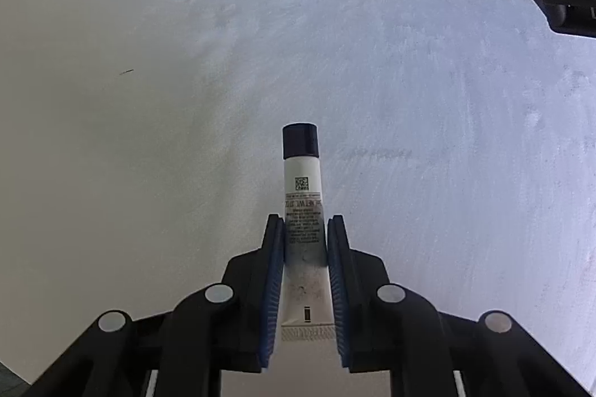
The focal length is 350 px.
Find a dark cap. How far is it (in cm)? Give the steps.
Location: (299, 138)
Endpoints: (283, 141), (317, 139)
Apparent size = √((317 - 283)² + (141 - 139)²) = 34 px
Real size ≈ 1.3 cm
Distance = focal length · real size / apparent size = 350 · 1.3 / 34 = 13.4 cm
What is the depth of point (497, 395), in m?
0.04
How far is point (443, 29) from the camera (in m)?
0.20
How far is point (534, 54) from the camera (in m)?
0.20
